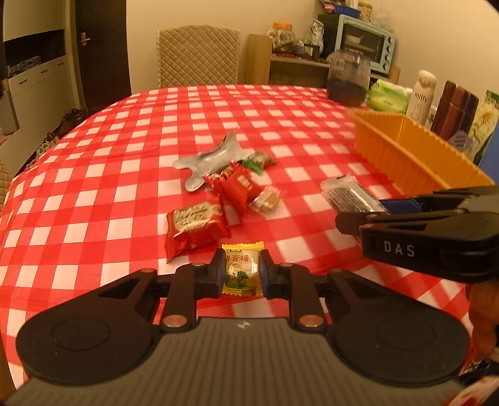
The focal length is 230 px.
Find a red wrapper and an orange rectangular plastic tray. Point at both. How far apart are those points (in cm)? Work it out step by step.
Red wrapper: pixel (198, 224), depth: about 18.9 cm
Orange rectangular plastic tray: pixel (414, 158), depth: about 24.0 cm
Offset in the image plane: about 27.1 cm
Depth offset = 24.0 - 18.9 = 5.1 cm
Straight-line distance = sqrt(offset in the image plane^2 + depth offset^2) = sqrt(27.1^2 + 5.1^2) = 27.6 cm
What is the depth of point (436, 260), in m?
0.07
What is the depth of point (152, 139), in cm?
35.0
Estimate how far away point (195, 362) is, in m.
0.04
